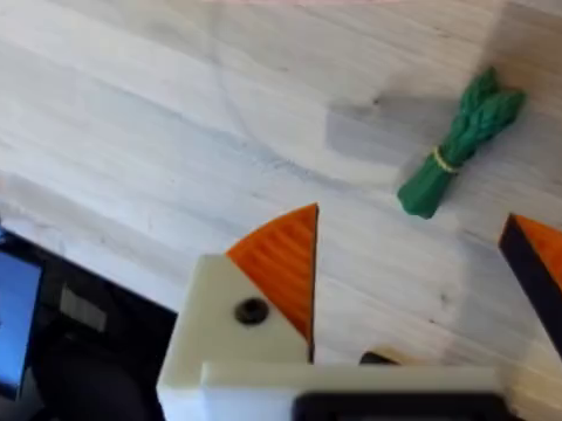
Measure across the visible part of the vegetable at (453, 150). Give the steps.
True size ≈ 9.1 cm
Opposite edges: (405, 211), (502, 89)
Size in pixels = √((502 - 405)² + (211 - 89)²) = 156 px
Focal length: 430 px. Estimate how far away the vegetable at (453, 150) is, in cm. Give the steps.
Depth = focal length · true size / size in pixels = 430 · 9.1 / 156 = 25.1 cm
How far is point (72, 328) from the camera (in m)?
1.312
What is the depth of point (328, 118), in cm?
29.9
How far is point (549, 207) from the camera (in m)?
0.273
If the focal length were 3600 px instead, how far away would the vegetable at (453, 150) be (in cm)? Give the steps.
Depth = focal length · true size / size in pixels = 3600 · 9.1 / 156 = 210.0 cm
